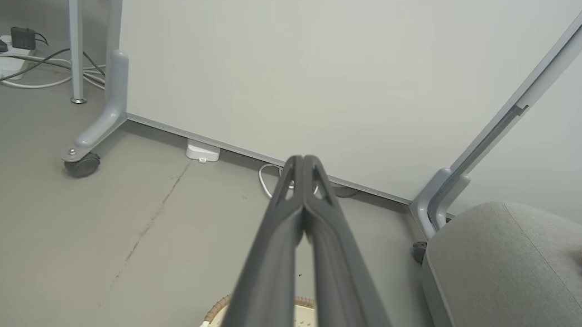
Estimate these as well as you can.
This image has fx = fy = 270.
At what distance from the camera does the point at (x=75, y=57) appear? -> 76.5 centimeters
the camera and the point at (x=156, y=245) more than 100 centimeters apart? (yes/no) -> No
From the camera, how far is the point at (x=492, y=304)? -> 47.5 centimeters
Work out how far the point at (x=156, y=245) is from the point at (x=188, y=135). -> 31.5 centimeters
